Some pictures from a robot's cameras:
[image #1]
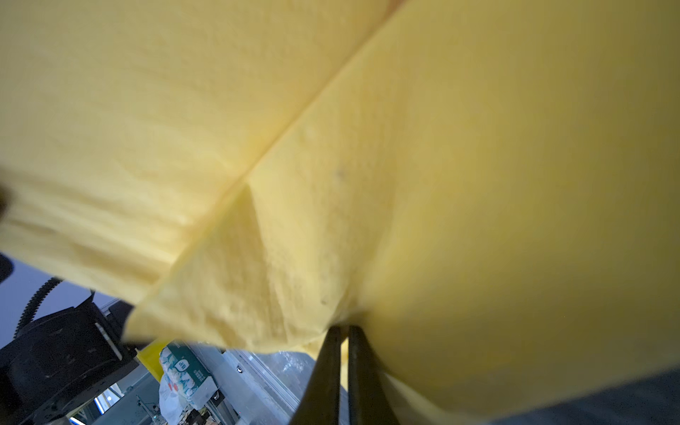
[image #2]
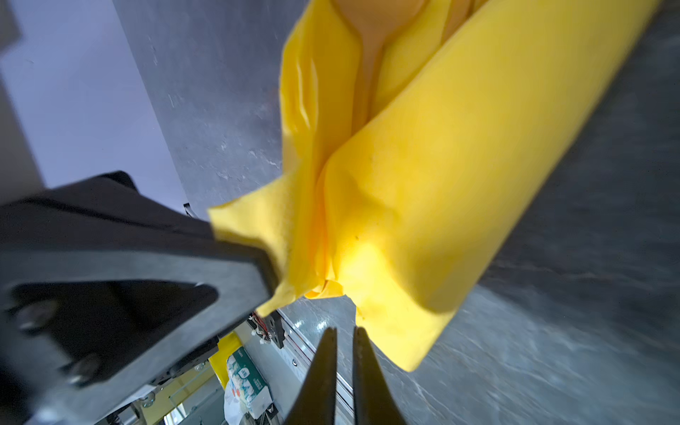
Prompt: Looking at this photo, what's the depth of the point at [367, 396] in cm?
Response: 6 centimeters

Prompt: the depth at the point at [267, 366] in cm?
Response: 52 centimeters

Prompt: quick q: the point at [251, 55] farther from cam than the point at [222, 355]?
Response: no

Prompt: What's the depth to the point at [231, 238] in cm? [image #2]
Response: 7 centimeters

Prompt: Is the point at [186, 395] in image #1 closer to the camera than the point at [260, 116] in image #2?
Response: no

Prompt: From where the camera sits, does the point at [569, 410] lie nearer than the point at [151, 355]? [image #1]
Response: yes

